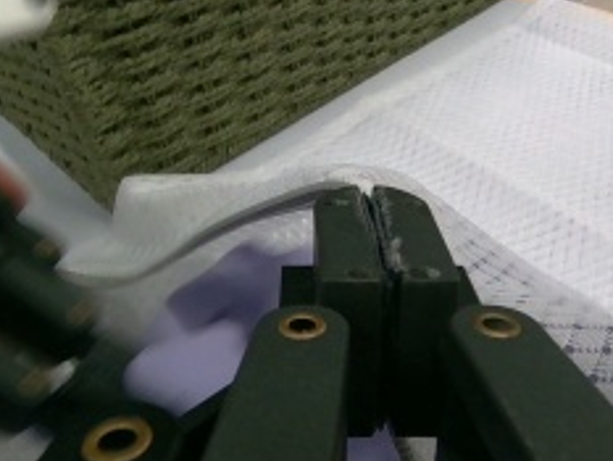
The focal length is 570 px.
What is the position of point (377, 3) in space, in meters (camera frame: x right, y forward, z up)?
(0.043, 0.340, 0.136)

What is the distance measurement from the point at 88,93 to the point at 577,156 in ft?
0.79

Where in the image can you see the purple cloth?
(211,298)

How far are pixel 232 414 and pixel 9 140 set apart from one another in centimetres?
34.6

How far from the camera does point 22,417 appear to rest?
5.28 inches

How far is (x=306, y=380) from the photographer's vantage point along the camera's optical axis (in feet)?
0.21

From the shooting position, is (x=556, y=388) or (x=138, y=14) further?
(x=138, y=14)

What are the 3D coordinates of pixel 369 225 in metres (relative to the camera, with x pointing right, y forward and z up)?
(0.011, 0.096, 0.001)

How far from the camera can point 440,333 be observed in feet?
0.26

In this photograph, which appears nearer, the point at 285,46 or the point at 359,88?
the point at 285,46

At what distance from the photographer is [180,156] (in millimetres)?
290

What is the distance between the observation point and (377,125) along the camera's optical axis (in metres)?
0.33

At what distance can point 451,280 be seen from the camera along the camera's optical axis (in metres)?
0.08

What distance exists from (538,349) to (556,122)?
0.925 ft

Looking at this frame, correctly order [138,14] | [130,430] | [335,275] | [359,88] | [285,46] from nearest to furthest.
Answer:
[130,430], [335,275], [138,14], [285,46], [359,88]

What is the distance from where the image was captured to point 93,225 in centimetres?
28.9

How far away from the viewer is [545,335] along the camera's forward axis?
0.07 m

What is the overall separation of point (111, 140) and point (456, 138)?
0.18 meters
